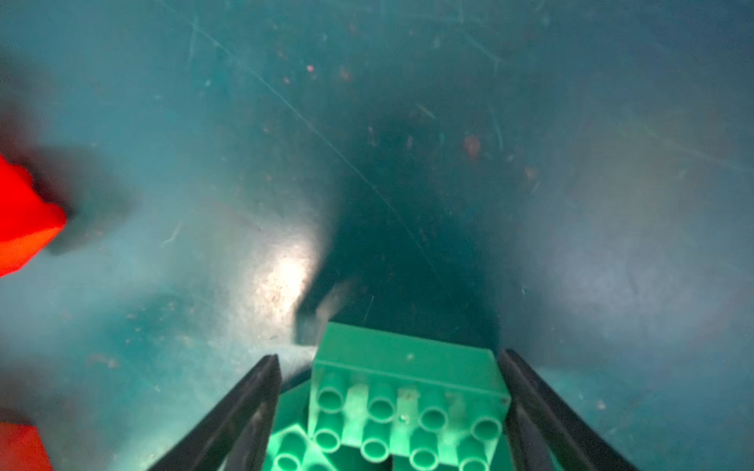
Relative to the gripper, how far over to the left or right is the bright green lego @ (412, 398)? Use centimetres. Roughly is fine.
right: 1 cm
